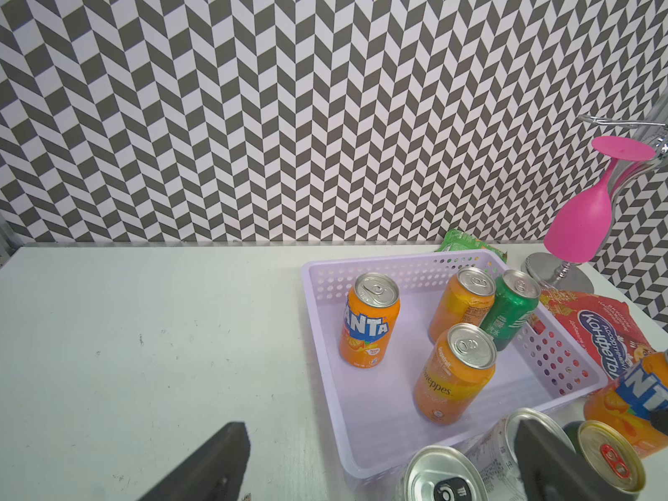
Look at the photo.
What is the depth value of the spot at (505, 30)?

16.8 inches

what is distance of the lavender basket seen at (398, 390) to the camera

14.0 inches

depth of the orange can seen at (654, 404)

8.7 inches

For this image, determine the depth of the spot at (433, 84).

17.9 inches

Now find how far the spot at (153, 382) is from the lavender basket seen at (398, 390).

11.6 inches

If I drew a straight line from the orange can seen at (654, 404) to the spot at (433, 84), how long would it be?

18.6 inches

Along the viewing direction, how far away is the spot at (162, 199)?

19.8 inches

